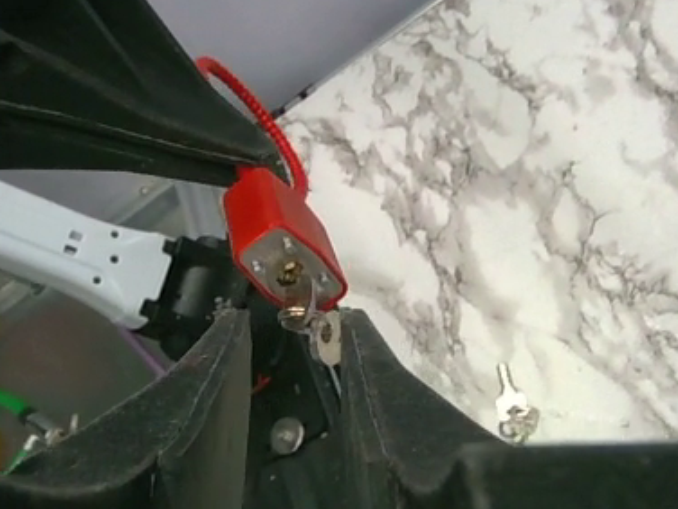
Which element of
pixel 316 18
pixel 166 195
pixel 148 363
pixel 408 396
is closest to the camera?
pixel 408 396

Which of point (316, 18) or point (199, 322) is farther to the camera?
point (316, 18)

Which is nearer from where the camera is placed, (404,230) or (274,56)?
(404,230)

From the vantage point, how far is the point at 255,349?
58.8 cm

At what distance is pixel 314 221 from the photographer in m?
0.20

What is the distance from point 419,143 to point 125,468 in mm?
582

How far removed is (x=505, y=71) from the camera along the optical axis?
2.037ft

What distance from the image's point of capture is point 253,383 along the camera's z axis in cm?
59.9

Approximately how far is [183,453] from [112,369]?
2.187ft

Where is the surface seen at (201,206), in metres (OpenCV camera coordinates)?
(-0.147, -0.051, 0.749)

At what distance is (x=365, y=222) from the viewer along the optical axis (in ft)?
2.06

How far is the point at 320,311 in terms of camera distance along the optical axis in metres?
0.19

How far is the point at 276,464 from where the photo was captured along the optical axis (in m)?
0.56

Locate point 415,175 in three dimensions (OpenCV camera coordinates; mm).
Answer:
(67, -69, 621)

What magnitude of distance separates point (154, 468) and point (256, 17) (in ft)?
2.27

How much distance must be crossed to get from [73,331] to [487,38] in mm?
521

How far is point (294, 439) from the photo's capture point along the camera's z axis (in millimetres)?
562

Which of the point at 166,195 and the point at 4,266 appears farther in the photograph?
the point at 166,195

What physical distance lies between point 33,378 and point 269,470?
34.0 centimetres

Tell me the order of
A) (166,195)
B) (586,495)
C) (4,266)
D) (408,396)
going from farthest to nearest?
(166,195) → (4,266) → (408,396) → (586,495)

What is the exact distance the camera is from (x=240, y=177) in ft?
0.70

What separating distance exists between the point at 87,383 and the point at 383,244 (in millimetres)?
340

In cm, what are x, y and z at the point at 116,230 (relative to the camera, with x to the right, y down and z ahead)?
(-15.5, -1.7, 49.0)
